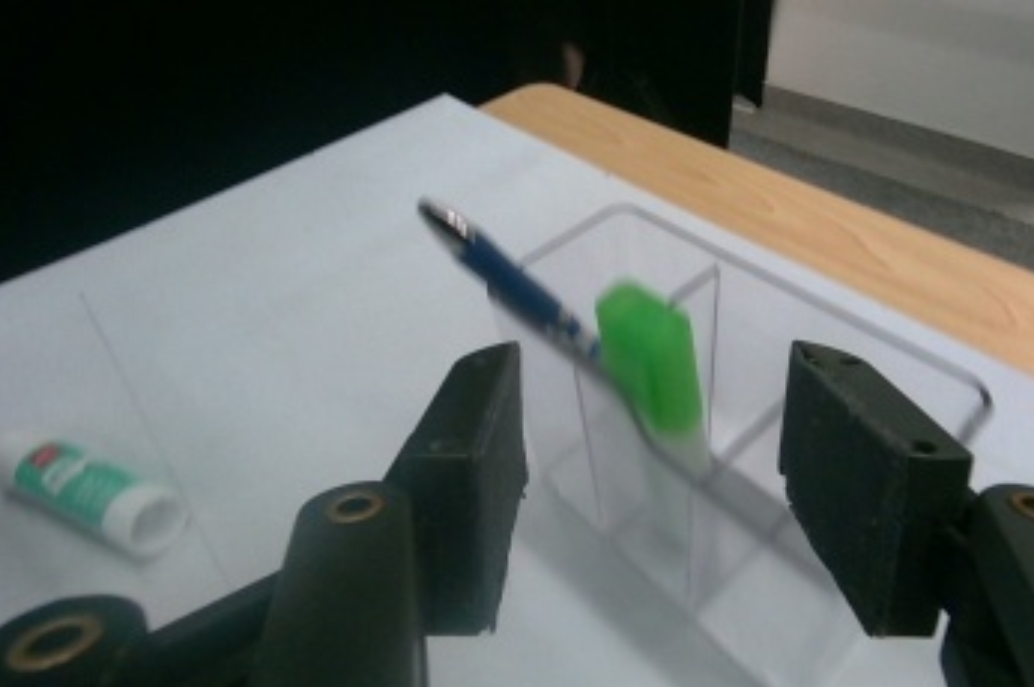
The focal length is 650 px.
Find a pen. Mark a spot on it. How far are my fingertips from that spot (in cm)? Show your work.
Where the fingertips would meet: at (647, 395), depth ≈ 11.2 cm
Pen: at (515, 291), depth ≈ 19.1 cm
Ahead = object depth − fingertip depth = 19.1 − 11.2 = 7.9 cm
Right of the fingertips ≈ -3.3 cm
Down from the fingertips ≈ -2.6 cm
Distance = √(ahead² + right² + down²) = √(7.9² + (-3.3)² + (-2.6)²) = 8.9 cm
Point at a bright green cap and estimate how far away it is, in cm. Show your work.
Location: (644, 327)
Opposite edges: (639, 286), (658, 428)
Apparent size = √((658 − 639)² + (428 − 286)²) = 143 px
Actual size ≈ 3.8 cm
Depth = focal length × actual size / apparent size = 650 × 3.8 / 143 = 17.3 cm
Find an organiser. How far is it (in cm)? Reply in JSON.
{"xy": [700, 530], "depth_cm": 17.6}
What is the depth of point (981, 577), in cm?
6.5
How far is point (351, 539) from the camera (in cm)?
6.2
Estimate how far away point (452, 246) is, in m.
0.180
